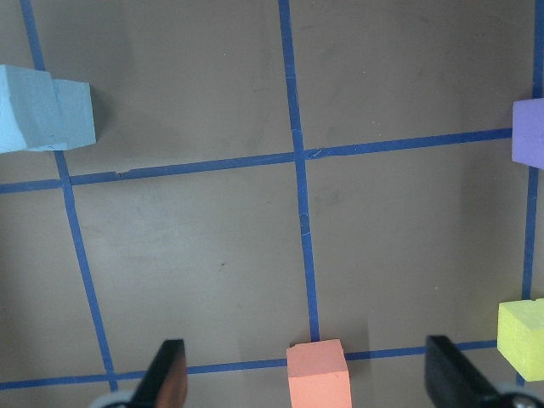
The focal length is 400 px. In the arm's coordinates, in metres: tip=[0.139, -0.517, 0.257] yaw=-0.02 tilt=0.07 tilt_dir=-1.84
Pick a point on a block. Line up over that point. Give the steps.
Block: at (318, 373)
Going straight down, the gripper lands at: (289, 214)
Error right in the image ≈ 0.025 m
Error up in the image ≈ -0.154 m
Image right, in the arm's axes = (cos(yaw), sin(yaw)) = (cos(-0.02), sin(-0.02)) = (1.000, -0.020)
Image up, in the arm's axes = (-sin(yaw), cos(yaw)) = (0.020, 1.000)
Move = error right × image right + error up × image up = 0.025 × (1.000, -0.020) + (-0.154) × (0.020, 1.000) = (0.022, -0.154) m
New position = tip + move = (0.139, -0.517) + (0.022, -0.154) = (0.161, -0.671) m
Distance to move = √(0.022² + (-0.154)²) = 0.156 m
Already lined up (within 0.02 m)? 0.156 ≥ 0.02, so no
